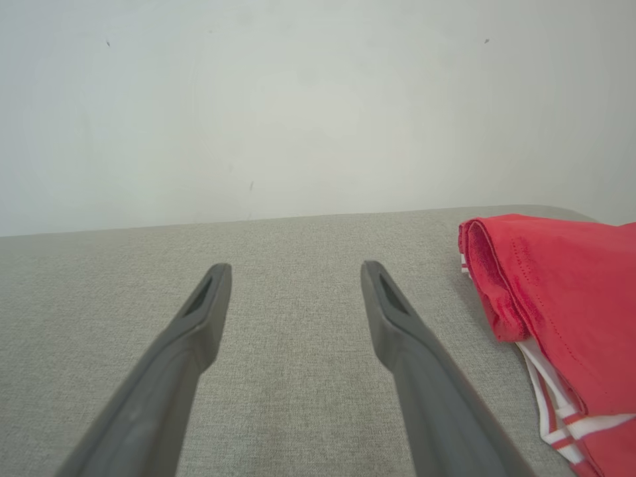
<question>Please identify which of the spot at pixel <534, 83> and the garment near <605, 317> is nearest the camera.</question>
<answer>garment near <605, 317></answer>
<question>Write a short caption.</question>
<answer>A robot gripper reaches over a grey surface with a folded red and white cloth at the right.</answer>
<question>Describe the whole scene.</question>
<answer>Two dark grey gripper fingers extend from the bottom of the view over a plain grey, textured surface. A folded red fabric item with white stripes lies at the right, partly out of frame. Behind the surface is a pale wall with a few small marks.</answer>
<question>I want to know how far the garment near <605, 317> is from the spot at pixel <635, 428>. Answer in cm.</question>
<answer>6.3</answer>
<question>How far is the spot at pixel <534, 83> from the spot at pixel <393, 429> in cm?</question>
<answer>58.1</answer>
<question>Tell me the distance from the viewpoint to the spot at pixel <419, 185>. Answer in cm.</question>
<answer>60.1</answer>
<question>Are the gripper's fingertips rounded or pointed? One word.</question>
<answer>Rounded</answer>
